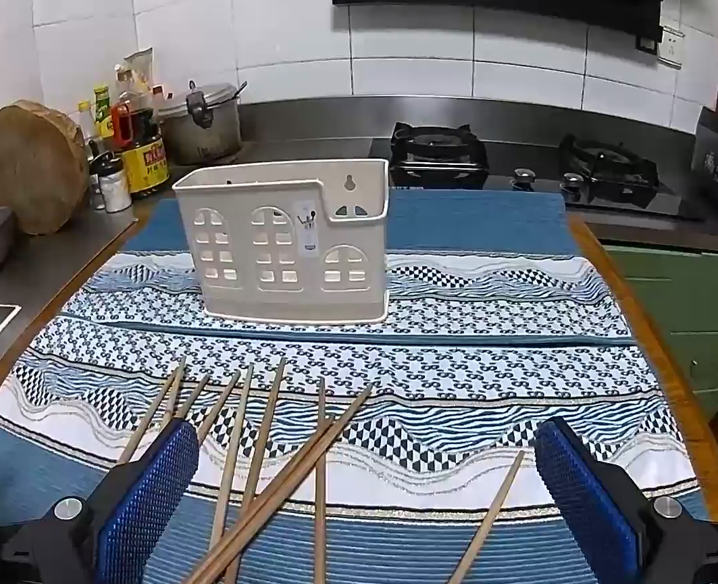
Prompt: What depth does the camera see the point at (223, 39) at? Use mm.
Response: about 984 millimeters

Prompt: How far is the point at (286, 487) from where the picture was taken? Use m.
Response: about 0.25 meters

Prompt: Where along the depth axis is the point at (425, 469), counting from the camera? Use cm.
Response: about 27 centimeters

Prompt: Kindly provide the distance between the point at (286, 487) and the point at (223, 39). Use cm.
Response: about 117 centimeters

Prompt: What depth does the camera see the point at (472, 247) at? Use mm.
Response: about 521 millimeters

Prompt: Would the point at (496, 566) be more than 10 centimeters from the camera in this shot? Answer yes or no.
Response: yes

